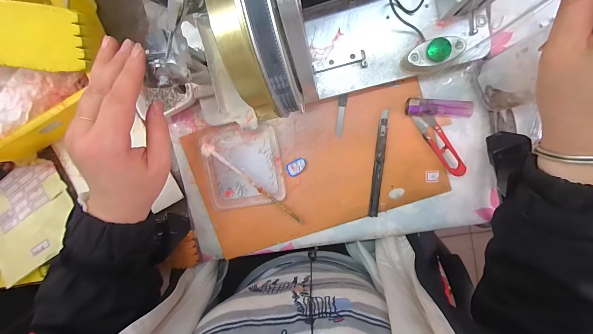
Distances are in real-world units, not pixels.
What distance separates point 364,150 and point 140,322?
0.304 m

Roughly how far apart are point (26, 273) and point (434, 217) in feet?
1.969

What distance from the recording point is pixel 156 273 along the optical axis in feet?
1.050

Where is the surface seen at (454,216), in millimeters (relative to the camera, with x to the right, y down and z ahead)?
(204, 64, 337)

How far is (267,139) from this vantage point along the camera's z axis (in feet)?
1.152

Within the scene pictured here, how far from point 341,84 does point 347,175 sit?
11.8 cm

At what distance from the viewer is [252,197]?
1.183 ft

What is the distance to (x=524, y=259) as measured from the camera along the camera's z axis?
21.0 centimetres

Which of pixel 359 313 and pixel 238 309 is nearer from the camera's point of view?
pixel 359 313

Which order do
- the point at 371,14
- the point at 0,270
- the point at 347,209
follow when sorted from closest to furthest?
the point at 371,14, the point at 347,209, the point at 0,270

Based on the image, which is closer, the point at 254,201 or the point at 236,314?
the point at 236,314

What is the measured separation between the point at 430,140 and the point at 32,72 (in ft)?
1.686

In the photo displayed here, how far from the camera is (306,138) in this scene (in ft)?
1.142

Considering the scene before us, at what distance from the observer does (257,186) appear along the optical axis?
34.9 cm

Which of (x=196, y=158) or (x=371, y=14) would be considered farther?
(x=196, y=158)

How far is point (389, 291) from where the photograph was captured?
0.261 meters

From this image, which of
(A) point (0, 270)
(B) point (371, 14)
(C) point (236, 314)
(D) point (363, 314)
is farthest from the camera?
(A) point (0, 270)

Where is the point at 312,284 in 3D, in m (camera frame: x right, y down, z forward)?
(0.017, 0.131, 0.289)

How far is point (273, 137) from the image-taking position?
13.76 inches

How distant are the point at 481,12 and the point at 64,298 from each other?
1.724 feet

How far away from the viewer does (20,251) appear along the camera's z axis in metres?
0.403

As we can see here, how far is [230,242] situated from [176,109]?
0.646 feet

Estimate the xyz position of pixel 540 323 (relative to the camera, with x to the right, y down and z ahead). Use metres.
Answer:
(0.206, 0.133, 0.221)
